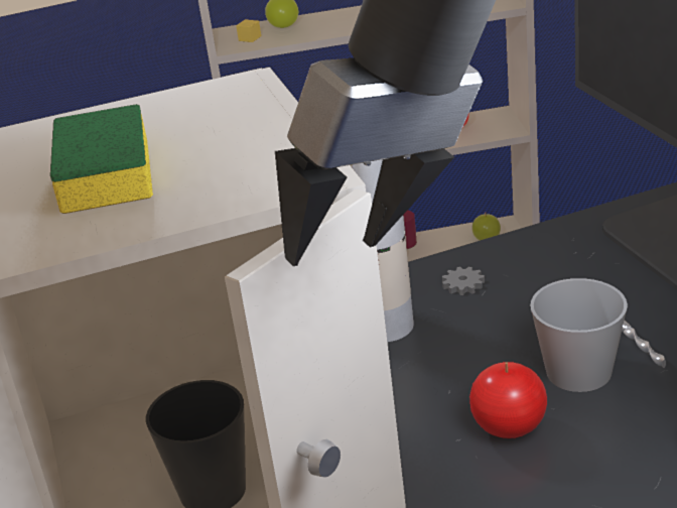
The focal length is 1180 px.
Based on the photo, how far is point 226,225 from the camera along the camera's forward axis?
2.751 ft

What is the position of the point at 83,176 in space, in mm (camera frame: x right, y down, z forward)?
(-185, -56, 859)

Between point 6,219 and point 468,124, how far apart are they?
1.738m

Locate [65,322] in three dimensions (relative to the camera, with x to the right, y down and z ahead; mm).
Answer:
(-259, 65, 1126)

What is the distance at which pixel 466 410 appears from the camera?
1.134 m

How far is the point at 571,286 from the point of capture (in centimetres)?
116.2

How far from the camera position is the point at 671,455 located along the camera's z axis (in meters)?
1.048

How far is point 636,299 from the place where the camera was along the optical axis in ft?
4.130

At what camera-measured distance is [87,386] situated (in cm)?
116.8

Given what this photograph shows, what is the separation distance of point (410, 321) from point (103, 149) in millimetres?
471

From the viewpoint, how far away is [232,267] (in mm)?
1157

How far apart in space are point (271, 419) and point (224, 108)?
302mm

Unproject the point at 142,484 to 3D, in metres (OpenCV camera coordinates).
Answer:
(-0.178, 0.210, 1.077)

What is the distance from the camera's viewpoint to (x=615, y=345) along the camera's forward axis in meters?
1.116

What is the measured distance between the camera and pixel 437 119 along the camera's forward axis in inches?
27.52

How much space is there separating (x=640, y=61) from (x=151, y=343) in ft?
2.098
